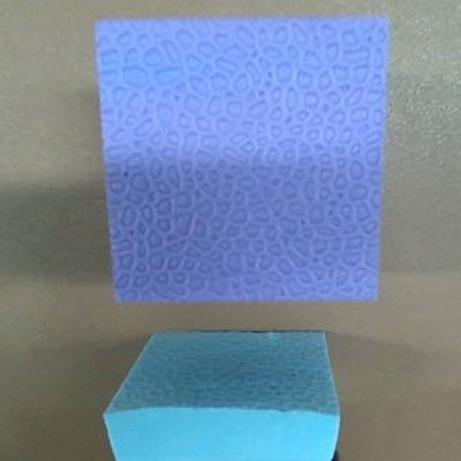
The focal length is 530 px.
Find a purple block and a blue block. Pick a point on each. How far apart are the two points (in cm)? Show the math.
Purple block: pixel (244, 125), depth ~ 11.1 cm
Blue block: pixel (223, 419), depth ~ 13.1 cm
Difference across the image ~ 6.7 cm
Depth difference = 13.1 - 11.1 = 2.0 cm
Straight-line distance = sqrt(difference across the image**2 + depth difference**2) = sqrt(6.7**2 + 2.0**2) = 7.0 cm
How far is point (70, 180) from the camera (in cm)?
17.1
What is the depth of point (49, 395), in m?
0.190
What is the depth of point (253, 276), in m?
0.120
